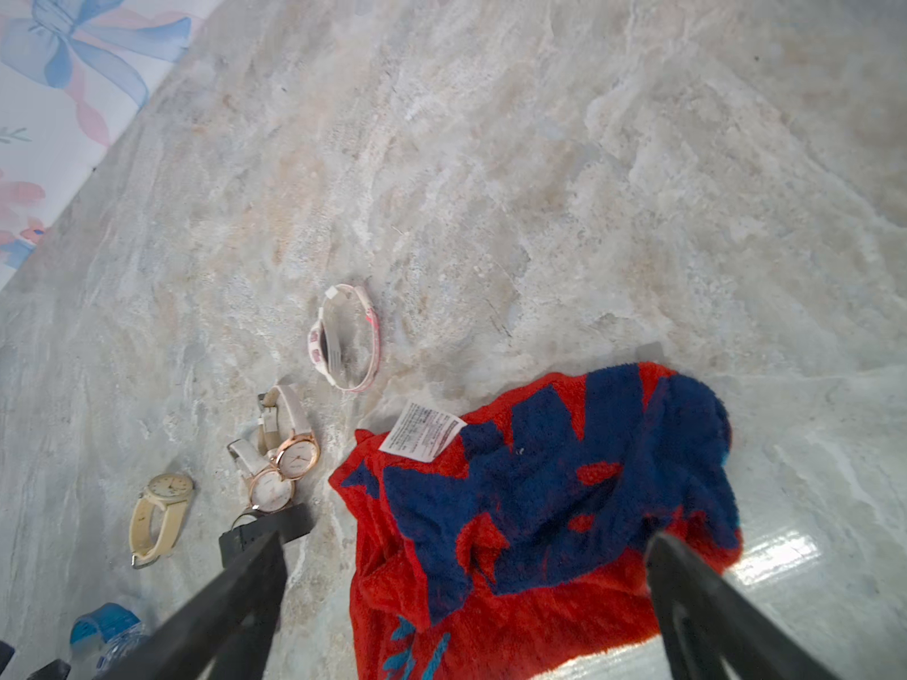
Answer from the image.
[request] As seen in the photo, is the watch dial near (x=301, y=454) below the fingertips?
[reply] no
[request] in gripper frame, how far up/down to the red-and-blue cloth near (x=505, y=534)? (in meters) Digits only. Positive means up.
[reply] -0.086
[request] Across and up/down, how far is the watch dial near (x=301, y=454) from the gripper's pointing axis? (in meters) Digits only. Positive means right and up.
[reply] (-0.128, -0.104)
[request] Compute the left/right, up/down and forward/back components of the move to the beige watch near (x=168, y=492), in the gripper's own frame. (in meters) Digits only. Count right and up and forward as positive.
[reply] (-0.253, -0.155, 0.162)
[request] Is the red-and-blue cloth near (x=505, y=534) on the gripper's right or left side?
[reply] right
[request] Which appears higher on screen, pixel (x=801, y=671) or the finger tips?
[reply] the finger tips
